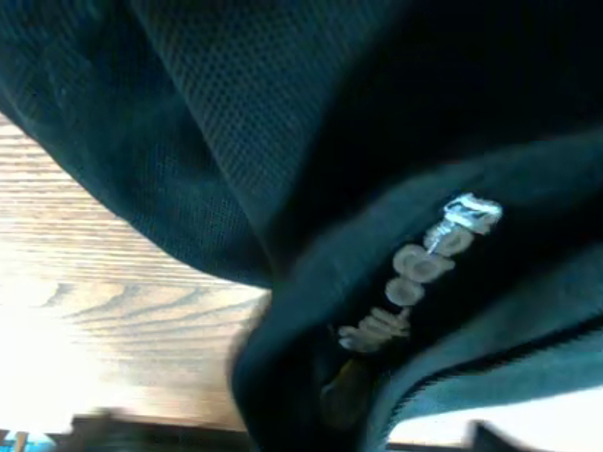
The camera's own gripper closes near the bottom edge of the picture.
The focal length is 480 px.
Relative move from jaws to the black cloth at (278,126) in cm? Answer in a sentence.
Answer: Head 0.3 centimeters left, 5.7 centimeters up and 1.6 centimeters forward.
